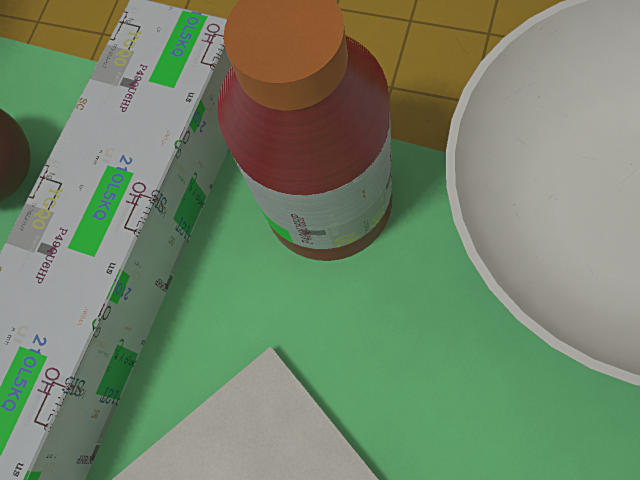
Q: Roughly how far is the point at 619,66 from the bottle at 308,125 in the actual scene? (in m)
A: 0.146 m or so.
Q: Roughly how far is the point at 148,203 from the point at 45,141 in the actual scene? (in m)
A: 0.092 m or so.
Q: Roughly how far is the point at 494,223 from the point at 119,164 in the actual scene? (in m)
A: 0.134 m or so.
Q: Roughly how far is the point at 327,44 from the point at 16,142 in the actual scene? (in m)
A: 0.158 m or so.
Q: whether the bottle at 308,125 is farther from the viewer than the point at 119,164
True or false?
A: False
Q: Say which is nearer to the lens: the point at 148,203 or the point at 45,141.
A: The closer one is the point at 148,203.
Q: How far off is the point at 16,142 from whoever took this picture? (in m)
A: Maybe 0.266 m.
